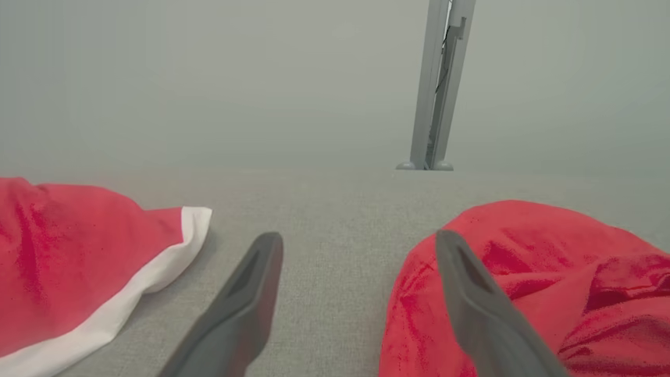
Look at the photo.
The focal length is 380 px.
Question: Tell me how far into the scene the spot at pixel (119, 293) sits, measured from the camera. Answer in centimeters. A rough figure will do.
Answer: 26 cm

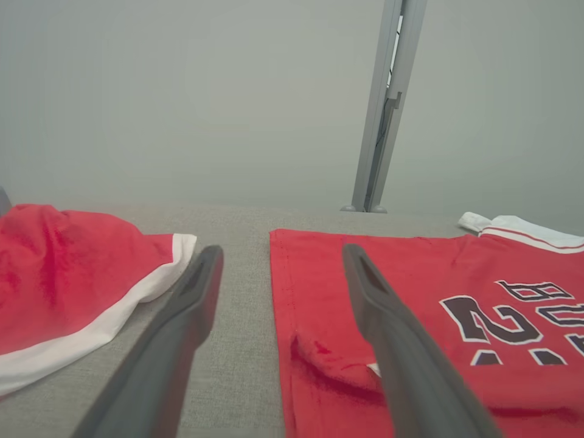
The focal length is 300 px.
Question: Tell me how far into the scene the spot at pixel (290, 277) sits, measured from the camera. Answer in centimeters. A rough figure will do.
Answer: 28 cm

